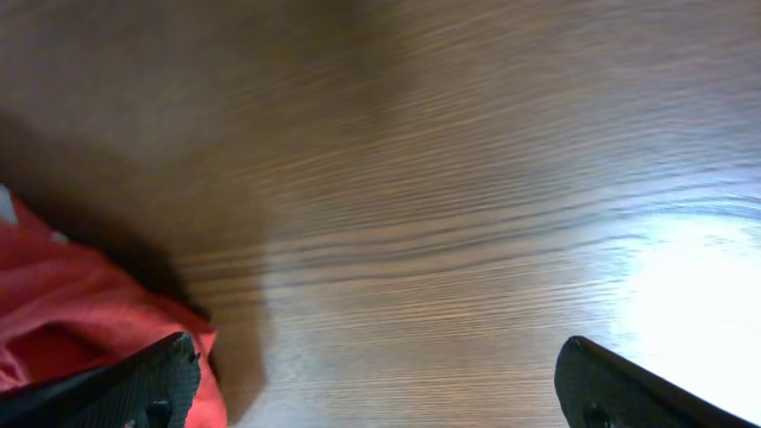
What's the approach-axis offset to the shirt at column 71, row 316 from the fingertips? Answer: 0.082 meters
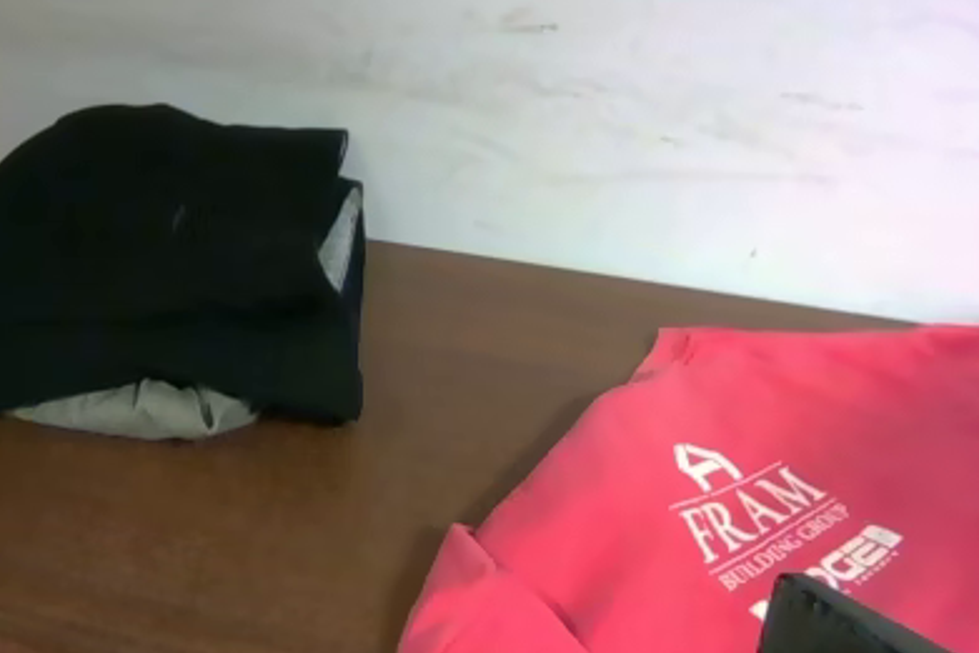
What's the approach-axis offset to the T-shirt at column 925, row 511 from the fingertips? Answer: 0.245 meters
